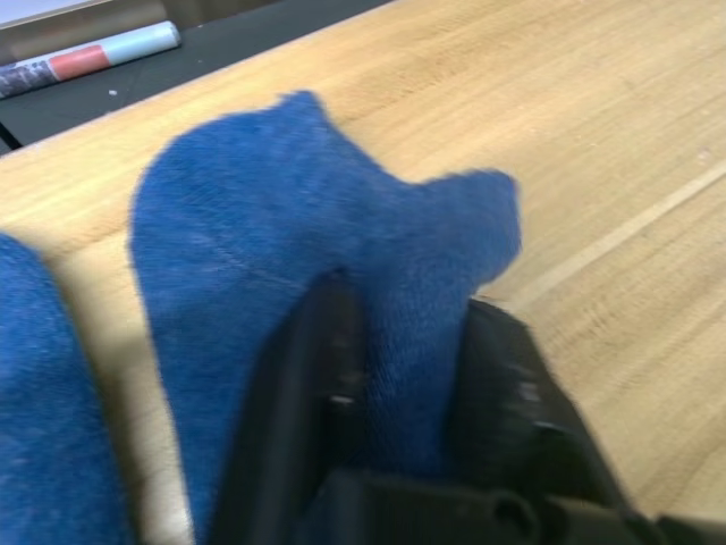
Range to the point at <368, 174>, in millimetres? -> 107 millimetres.
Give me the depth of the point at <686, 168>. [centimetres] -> 13 centimetres.
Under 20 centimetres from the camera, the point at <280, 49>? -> Yep.
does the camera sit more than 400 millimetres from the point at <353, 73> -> Nope.
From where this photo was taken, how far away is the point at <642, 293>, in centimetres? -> 12 centimetres.
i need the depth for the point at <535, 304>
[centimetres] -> 12 centimetres.
